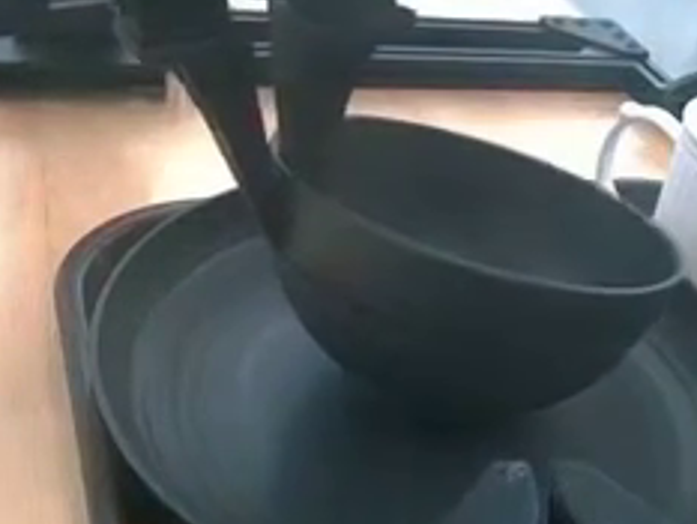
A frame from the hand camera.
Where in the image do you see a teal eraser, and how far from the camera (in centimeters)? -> I can't answer that: there isn't a teal eraser in the photo.
